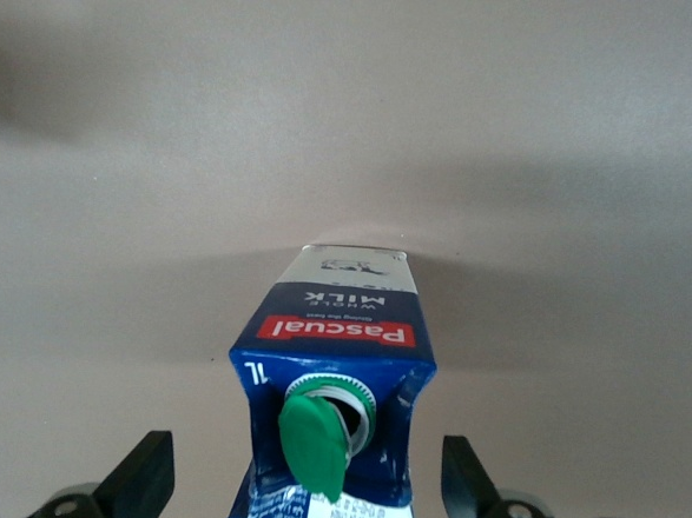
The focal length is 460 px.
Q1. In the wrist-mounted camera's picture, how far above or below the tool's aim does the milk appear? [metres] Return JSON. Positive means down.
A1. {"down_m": -0.028}

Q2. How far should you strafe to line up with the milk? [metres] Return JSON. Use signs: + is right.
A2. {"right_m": 0.009}

